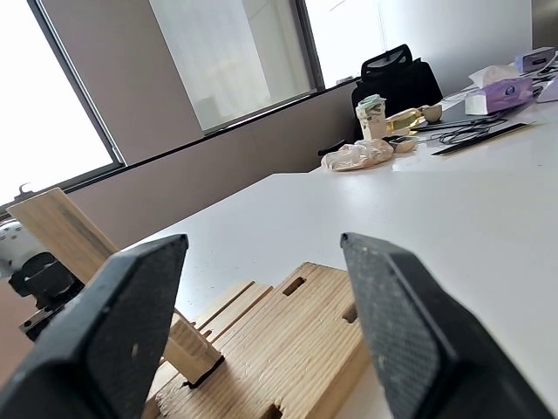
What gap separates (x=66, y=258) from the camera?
0.200 m

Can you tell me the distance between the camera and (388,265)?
68 millimetres

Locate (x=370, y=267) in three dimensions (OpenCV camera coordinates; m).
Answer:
(0.029, 0.013, 0.078)

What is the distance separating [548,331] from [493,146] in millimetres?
473

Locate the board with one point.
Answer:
(288, 350)

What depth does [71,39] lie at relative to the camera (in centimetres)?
109.3

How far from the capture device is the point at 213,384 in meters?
0.213

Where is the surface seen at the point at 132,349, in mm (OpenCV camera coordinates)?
(-35, 32, 67)

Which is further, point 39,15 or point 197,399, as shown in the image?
point 39,15

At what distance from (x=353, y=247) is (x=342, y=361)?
13.8 cm

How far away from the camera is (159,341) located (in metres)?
0.080

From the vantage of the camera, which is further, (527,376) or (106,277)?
(527,376)

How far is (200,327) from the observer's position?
11.51 inches

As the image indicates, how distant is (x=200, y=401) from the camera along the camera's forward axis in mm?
203

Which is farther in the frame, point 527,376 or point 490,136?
point 490,136

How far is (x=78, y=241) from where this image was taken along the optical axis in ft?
0.669

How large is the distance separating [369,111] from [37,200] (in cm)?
82.4

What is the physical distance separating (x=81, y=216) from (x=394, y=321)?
0.229 m
